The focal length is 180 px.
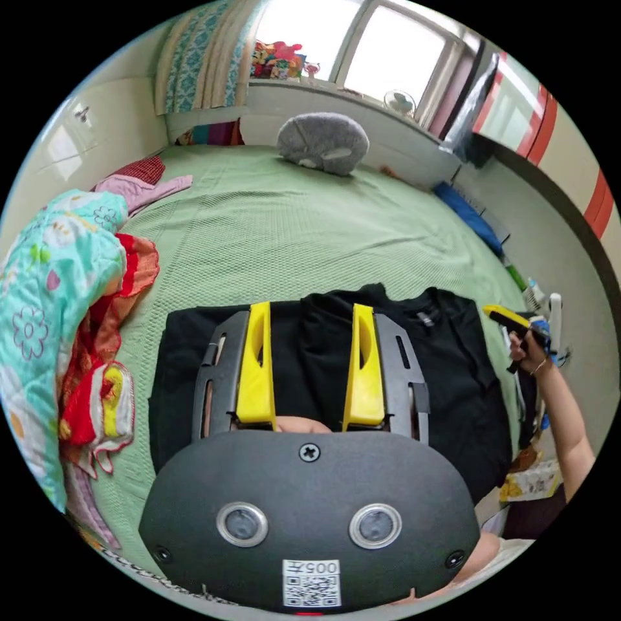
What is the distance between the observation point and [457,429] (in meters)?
0.249

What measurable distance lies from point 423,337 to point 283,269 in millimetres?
322

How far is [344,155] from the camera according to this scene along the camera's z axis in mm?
715

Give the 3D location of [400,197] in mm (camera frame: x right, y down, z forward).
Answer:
(521, -689, 866)

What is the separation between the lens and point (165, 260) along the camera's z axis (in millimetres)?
321

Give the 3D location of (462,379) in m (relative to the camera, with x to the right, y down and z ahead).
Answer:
(0.346, 0.149, 0.315)

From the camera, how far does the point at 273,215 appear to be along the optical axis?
0.463m

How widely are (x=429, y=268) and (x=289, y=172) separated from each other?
2.420 ft

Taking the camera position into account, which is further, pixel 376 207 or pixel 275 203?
pixel 376 207

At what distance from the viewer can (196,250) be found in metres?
0.350

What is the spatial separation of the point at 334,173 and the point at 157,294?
1011 mm

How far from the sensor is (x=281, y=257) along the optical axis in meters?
0.378

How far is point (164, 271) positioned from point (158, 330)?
0.476ft

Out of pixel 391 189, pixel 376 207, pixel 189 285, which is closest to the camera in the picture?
pixel 189 285

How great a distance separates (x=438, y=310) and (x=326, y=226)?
1.225ft

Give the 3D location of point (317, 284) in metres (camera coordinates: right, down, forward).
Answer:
(0.009, -0.060, 0.353)

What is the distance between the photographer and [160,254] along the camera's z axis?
326mm

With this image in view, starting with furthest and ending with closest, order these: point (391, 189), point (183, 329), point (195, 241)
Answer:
point (391, 189)
point (195, 241)
point (183, 329)

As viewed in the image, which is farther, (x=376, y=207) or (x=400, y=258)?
(x=376, y=207)

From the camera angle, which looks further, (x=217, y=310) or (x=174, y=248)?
(x=174, y=248)

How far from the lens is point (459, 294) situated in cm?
46.9

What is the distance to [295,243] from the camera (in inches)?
16.07

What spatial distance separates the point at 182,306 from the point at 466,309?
0.704m
